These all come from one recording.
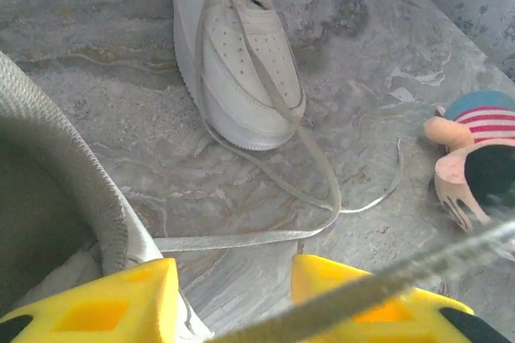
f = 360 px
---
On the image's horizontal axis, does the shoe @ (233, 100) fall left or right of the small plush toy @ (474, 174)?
Left

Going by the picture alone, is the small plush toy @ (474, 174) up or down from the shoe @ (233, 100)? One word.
Down

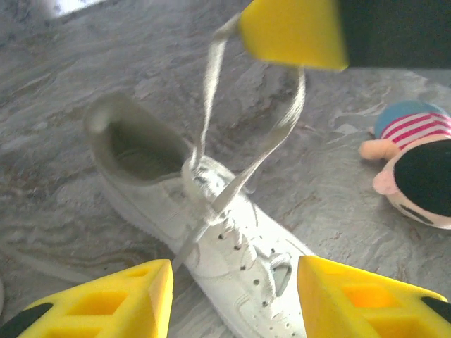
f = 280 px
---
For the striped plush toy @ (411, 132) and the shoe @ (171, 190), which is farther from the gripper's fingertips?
The striped plush toy

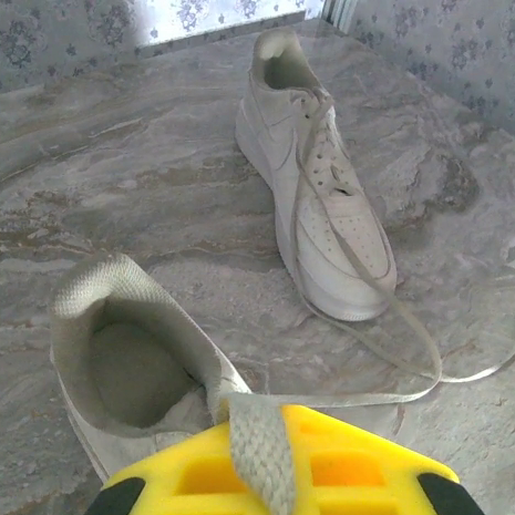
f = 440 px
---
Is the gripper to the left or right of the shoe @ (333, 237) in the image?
Left

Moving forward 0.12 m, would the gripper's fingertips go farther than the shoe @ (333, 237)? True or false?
False

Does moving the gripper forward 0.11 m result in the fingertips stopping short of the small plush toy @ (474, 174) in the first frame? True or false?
True

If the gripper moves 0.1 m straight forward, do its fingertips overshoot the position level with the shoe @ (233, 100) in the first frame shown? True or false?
False

